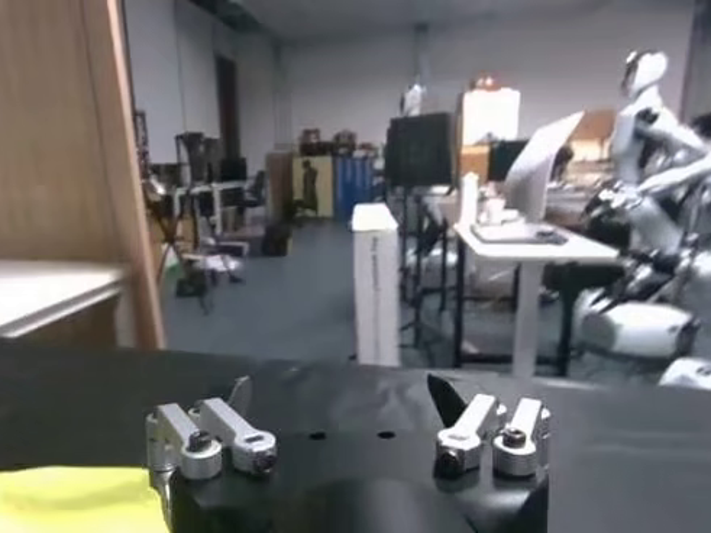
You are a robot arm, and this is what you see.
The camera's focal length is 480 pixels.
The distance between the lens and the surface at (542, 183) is 91.8in.
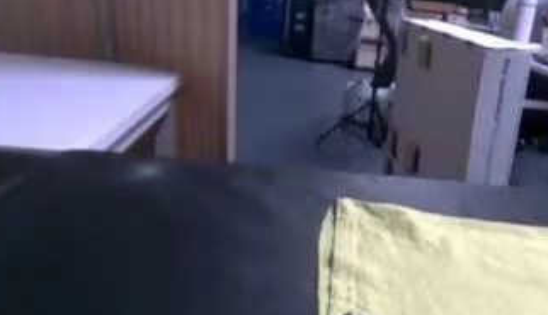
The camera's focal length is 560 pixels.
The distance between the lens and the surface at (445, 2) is 85.5in.
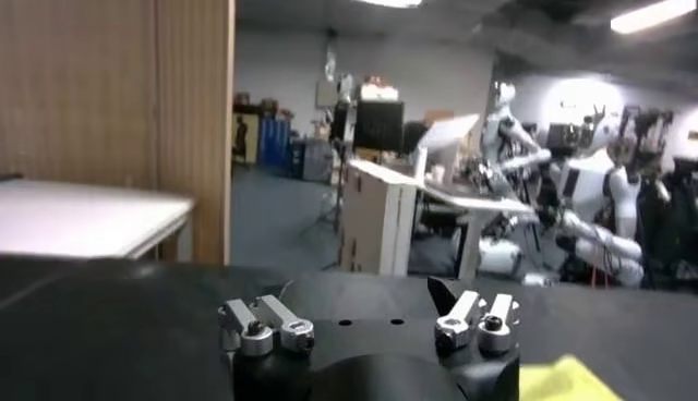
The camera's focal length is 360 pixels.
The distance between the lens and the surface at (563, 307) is 24.1in.
